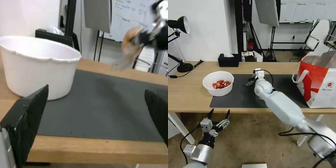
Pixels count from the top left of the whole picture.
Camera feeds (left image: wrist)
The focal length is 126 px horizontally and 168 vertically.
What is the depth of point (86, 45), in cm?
297.4
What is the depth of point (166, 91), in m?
0.644
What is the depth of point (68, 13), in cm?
87.1
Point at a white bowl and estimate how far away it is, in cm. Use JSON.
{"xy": [37, 69], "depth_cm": 28.0}
